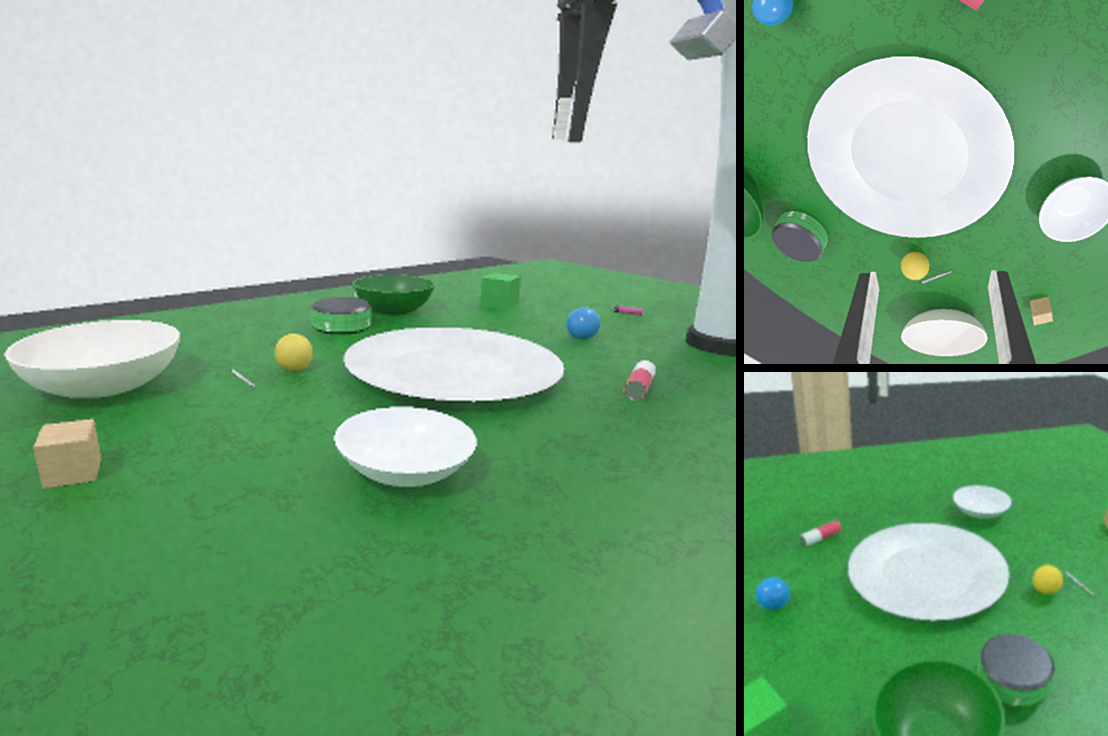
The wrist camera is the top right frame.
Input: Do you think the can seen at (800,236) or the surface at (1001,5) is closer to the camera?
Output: The surface at (1001,5).
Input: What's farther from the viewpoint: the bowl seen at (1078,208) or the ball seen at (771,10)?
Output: The bowl.
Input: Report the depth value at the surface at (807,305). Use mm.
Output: 607 mm.
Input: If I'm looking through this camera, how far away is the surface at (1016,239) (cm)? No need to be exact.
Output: 44 cm.
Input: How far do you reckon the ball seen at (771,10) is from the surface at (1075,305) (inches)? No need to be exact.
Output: 27 in.
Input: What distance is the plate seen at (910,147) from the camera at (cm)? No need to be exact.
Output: 36 cm.
